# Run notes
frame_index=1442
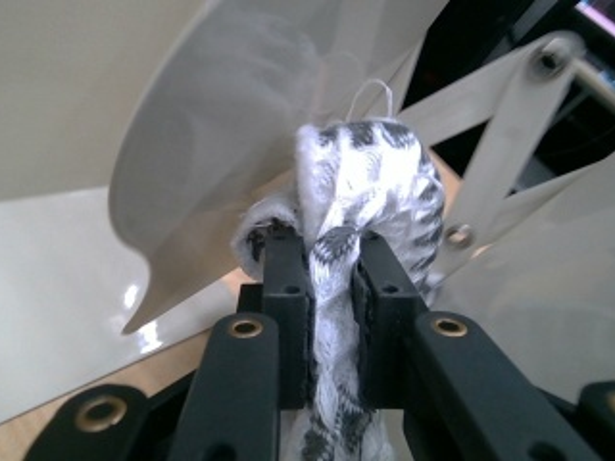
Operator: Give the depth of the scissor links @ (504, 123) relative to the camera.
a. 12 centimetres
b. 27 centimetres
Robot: a
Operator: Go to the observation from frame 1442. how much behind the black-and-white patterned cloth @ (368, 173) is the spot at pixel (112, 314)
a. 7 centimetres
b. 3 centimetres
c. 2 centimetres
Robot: a
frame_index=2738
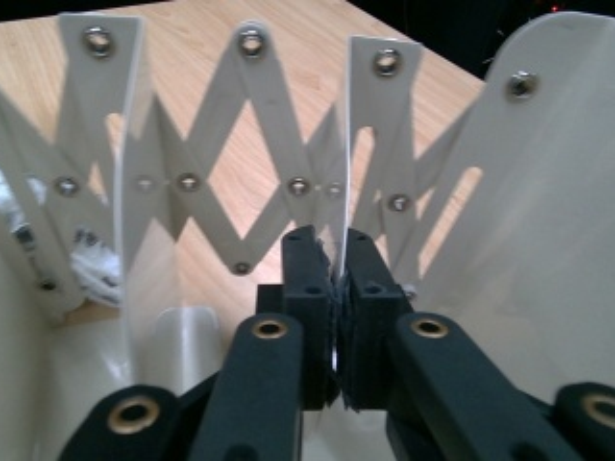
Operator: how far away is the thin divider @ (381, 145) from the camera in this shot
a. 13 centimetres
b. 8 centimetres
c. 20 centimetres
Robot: a
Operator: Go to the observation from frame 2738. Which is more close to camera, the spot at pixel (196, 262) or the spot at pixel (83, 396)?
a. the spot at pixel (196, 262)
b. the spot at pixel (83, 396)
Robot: b
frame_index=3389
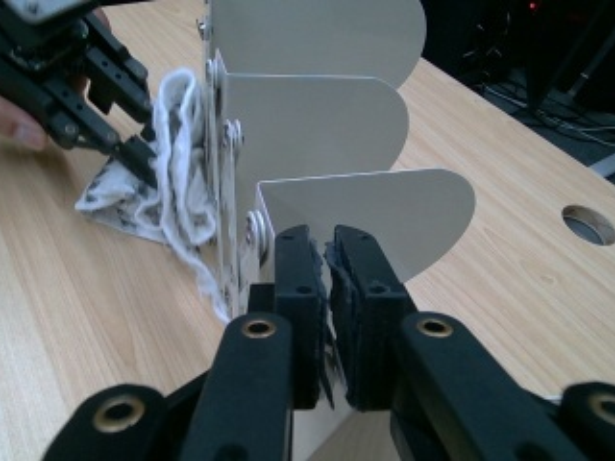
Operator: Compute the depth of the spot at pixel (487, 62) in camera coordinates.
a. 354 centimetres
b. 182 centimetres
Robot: b
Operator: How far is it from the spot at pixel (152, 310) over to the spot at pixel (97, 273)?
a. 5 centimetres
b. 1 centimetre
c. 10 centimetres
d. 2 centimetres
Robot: a
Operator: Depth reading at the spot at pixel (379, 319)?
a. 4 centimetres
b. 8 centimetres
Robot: b
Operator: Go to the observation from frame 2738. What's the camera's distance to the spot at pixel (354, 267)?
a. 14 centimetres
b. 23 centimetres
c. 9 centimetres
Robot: c
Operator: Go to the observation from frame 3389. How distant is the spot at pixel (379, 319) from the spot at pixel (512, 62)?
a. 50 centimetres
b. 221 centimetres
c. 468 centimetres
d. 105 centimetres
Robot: b
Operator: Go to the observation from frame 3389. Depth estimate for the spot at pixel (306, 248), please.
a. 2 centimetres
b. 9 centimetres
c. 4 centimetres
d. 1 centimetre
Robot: b
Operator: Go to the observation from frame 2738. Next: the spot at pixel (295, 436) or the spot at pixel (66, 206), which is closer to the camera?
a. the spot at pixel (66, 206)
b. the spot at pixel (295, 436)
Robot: b
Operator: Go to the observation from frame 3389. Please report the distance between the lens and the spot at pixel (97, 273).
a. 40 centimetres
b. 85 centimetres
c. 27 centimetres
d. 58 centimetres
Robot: c
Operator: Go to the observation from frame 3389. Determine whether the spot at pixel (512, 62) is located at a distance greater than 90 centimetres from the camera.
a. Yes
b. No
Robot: a
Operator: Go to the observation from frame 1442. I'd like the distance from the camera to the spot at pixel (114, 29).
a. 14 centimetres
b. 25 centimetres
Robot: a
